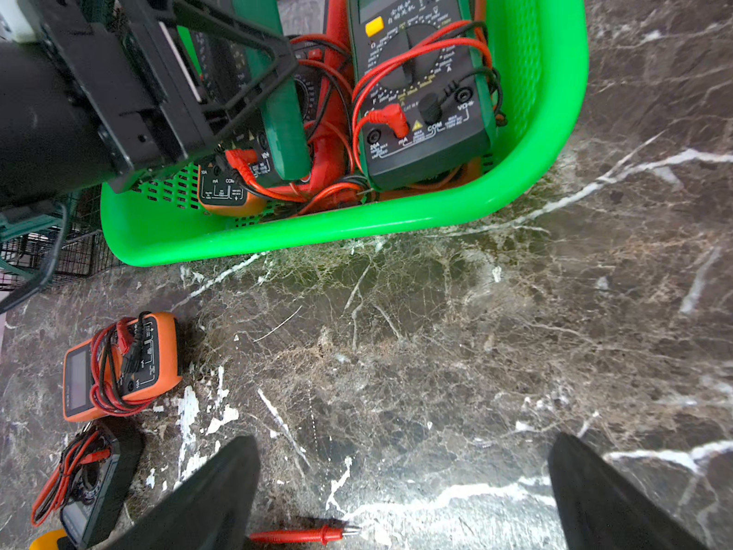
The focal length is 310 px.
1. How far must I push the gripper forward so the fingertips line up with the orange meter @ (115, 364)? I need it in m. Reply in plain English.
The orange meter @ (115, 364) lies ahead of the gripper tips, along the gripper axis, by 0.19 metres.
2. Left of the end effector or right of it, where's the orange meter @ (115, 364)? Reply in plain English.
To reach the orange meter @ (115, 364), the hand has to go left.
3. What's the distance between the gripper's fingertips and the green-black meter @ (419, 96)? I need it in m. Reply in plain English.
The gap from the gripper tips to the green-black meter @ (419, 96) is around 0.17 metres.
4. What's the hand-relative offset to the bright green basket @ (394, 215)? I need it in m. Reply in plain English.
In gripper coordinates, the offset from the fingertips to the bright green basket @ (394, 215) is 0.01 metres to the left, 0.04 metres up and 0.10 metres forward.
5. Do the fingers need to come up or go down in the wrist cam's view to aim at the red probe @ (307, 533)? Reply in plain English.
In the camera picture, the jaws need to travel toward the red probe @ (307, 533) by going down.
6. Is the red probe @ (307, 533) leftward or rightward of the gripper? Reply in plain English.
The red probe @ (307, 533) lies to the gripper's left.
7. How far does the hand need to go straight ahead to be even with the red probe @ (307, 533)? I need it in m. Reply in plain English.
To be level with the red probe @ (307, 533), the gripper must still advance 0.08 metres.
